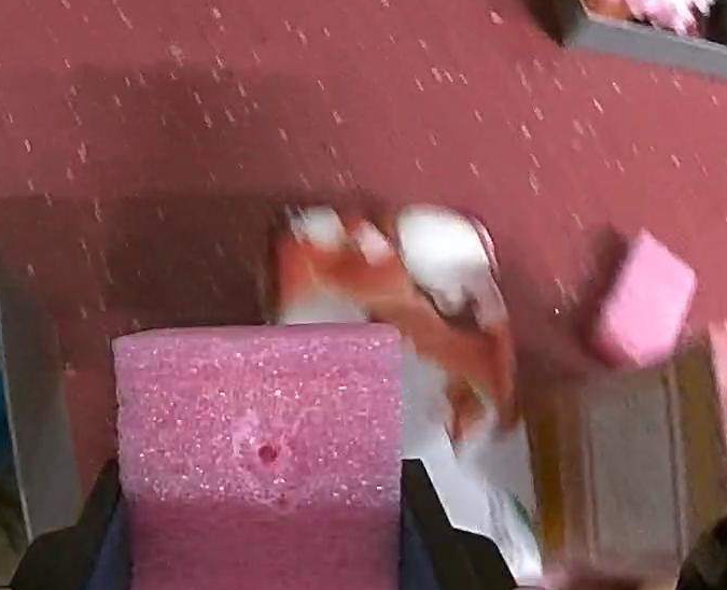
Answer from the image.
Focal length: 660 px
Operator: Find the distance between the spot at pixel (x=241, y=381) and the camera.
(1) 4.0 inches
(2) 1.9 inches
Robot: 1
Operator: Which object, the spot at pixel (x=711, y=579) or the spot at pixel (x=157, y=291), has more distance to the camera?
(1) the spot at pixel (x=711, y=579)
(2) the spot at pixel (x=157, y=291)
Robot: 2
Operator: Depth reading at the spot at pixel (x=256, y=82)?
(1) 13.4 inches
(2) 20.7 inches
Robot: 1
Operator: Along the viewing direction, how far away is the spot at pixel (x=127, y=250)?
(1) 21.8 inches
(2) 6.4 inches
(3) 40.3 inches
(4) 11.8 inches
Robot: 4
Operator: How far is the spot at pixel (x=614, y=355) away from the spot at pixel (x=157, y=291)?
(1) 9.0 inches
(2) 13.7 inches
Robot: 1
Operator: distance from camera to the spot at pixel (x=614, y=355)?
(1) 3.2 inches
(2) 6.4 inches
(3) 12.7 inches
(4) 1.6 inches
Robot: 3
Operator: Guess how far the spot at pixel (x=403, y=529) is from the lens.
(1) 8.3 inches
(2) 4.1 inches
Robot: 2
